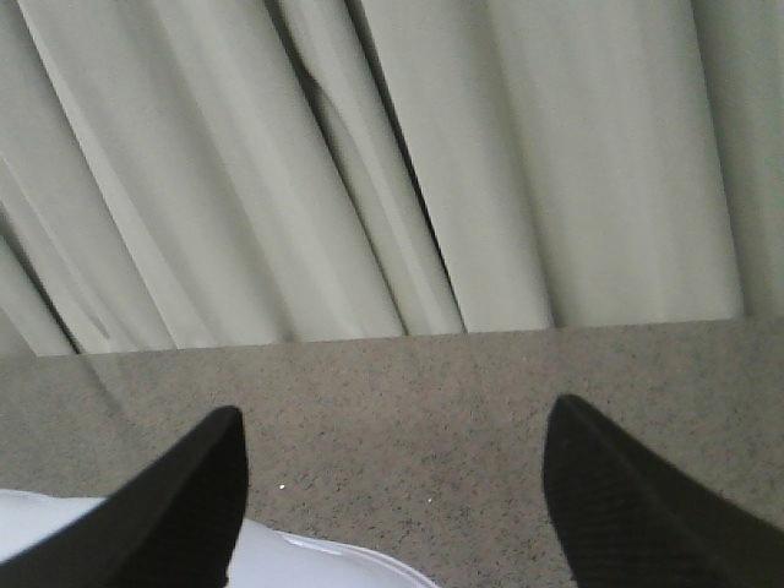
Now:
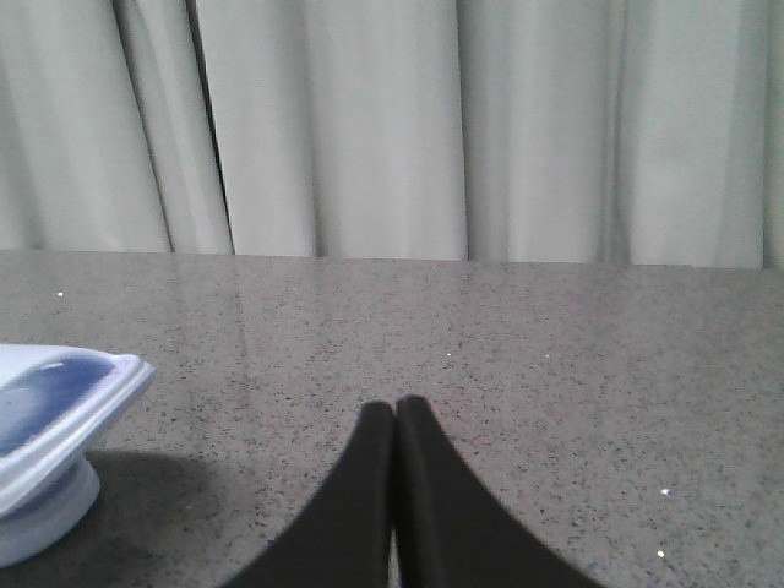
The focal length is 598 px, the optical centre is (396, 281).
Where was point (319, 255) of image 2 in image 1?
[557, 324]
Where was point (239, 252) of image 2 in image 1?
[471, 329]
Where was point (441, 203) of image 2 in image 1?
[703, 257]
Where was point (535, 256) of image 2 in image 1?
out of view
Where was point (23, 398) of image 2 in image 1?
out of view
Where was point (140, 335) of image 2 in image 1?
[400, 467]
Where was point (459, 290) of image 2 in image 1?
[750, 375]
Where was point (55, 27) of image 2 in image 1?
[266, 150]
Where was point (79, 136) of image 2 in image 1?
[305, 242]
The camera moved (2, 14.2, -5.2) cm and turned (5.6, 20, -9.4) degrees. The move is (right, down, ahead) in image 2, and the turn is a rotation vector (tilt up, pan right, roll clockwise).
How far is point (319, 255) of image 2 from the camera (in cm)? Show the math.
Same point in image 1: (557, 324)
Lens distortion: small
Corrected for the turn = (557, 324) rotated by (-5.6, -20, 9.4) degrees = (332, 390)
Disparity in y = 390 − 255 = 135 px
Pixels from centre = 390 − 281 = 109 px
Depth = (focal length × move down − pixels from centre × move ahead) ÷ disparity = (598 × 14.2 − 109 × (-5.2)) ÷ 135 = (8491.6 − (-566.8)) ÷ 135 = 9058.4 ÷ 135 = 67.1 cm
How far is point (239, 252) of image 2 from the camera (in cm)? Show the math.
Same point in image 1: (471, 329)
Lens distortion: small
Corrected for the turn = (471, 329) rotated by (-5.6, -20, 9.4) degrees = (246, 385)
Disparity in y = 385 − 252 = 133 px
Pixels from centre = 385 − 281 = 104 px
Depth = (focal length × move down − pixels from centre × move ahead) ÷ disparity = (598 × 14.2 − 104 × (-5.2)) ÷ 133 = (8491.6 − (-540.8)) ÷ 133 = 9032.4 ÷ 133 = 67.9 cm
